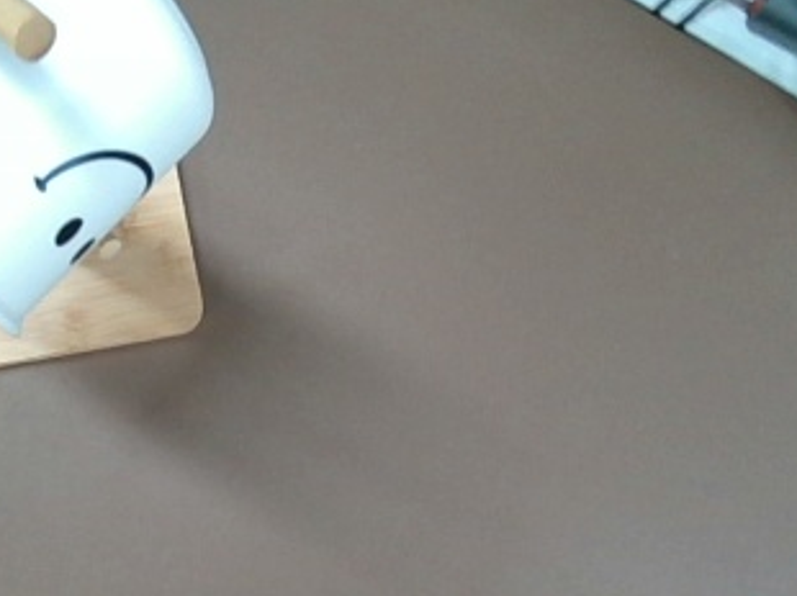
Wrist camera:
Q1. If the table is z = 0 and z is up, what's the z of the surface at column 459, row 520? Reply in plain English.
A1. The surface at column 459, row 520 is 0 millimeters above the table.

